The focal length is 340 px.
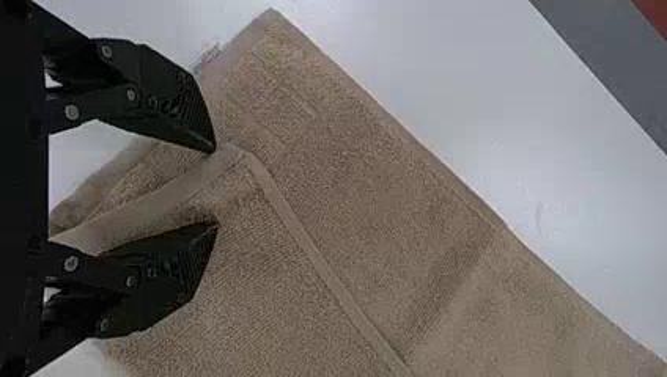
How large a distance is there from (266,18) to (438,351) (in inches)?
9.81

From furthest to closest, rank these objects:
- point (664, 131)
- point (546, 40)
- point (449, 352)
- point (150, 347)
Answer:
point (664, 131), point (546, 40), point (449, 352), point (150, 347)

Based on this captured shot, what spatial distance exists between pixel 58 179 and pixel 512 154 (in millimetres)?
296

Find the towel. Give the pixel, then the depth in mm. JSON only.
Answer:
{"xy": [331, 236], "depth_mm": 221}

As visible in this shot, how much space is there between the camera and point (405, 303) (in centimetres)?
22.8

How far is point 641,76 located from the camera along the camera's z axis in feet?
4.802

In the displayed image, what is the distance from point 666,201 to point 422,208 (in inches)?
9.28

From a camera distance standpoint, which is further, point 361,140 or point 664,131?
point 664,131

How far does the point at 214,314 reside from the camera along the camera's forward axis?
0.199m

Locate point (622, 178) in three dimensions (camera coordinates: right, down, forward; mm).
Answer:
(244, -7, 285)

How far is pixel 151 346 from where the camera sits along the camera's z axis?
0.189 metres

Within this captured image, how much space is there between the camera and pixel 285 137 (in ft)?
0.711

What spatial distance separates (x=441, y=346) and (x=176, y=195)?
19.7 centimetres

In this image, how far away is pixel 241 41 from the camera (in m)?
0.214

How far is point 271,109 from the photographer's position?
0.216 meters

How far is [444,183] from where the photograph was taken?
242mm

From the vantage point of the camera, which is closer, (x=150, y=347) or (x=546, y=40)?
(x=150, y=347)

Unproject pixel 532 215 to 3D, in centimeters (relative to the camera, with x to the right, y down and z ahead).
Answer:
(15.2, 2.2, 25.9)
